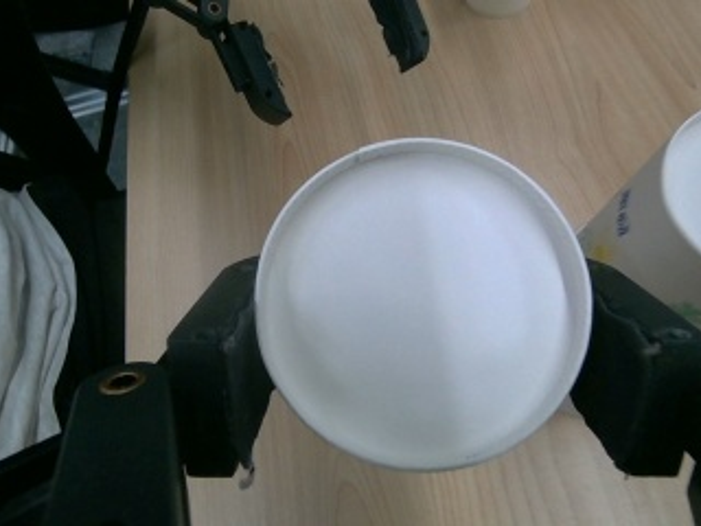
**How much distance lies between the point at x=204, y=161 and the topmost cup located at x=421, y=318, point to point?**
32 cm

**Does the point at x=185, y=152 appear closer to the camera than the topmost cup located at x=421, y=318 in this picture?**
No

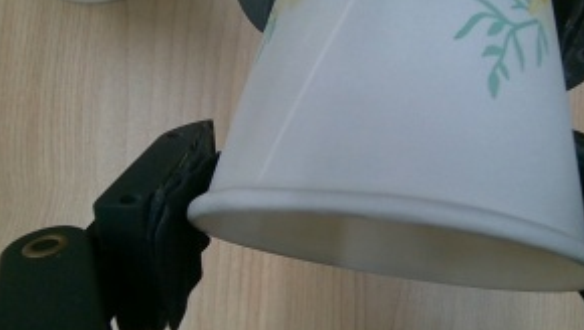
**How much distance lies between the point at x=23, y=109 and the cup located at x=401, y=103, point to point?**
19 cm

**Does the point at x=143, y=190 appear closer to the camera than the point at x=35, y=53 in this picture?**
Yes

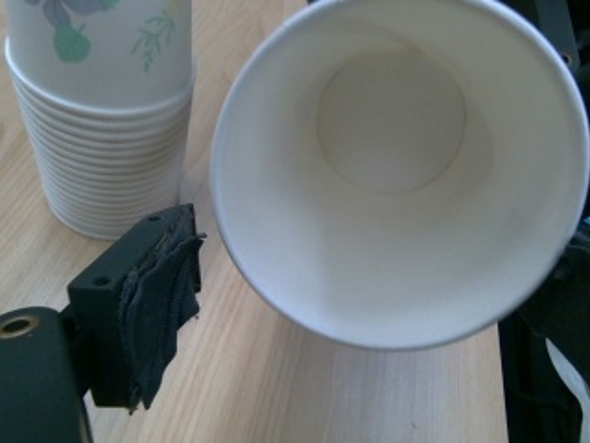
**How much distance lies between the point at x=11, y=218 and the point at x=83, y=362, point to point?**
19 cm

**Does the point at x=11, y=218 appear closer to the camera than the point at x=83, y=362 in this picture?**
No

